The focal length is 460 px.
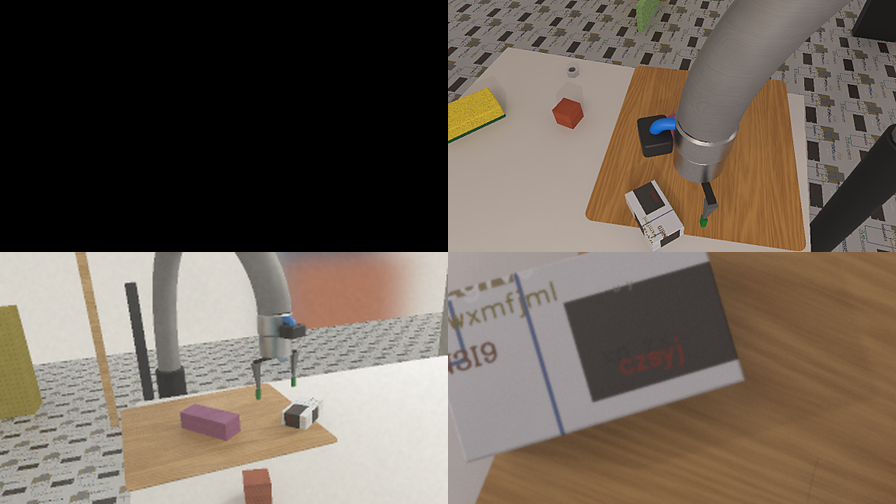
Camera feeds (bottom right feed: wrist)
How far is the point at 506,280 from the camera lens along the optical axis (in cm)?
14.2

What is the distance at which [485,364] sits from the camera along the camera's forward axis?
14.2 cm

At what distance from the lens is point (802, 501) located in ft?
0.602

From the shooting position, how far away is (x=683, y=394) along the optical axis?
0.485ft

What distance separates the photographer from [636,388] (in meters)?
0.146

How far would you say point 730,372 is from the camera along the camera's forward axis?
0.149 meters

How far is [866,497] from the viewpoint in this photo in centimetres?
18.6

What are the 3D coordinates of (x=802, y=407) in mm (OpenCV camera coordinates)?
(51, 11, 183)

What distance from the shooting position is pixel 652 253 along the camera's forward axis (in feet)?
0.480

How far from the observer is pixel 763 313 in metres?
0.181
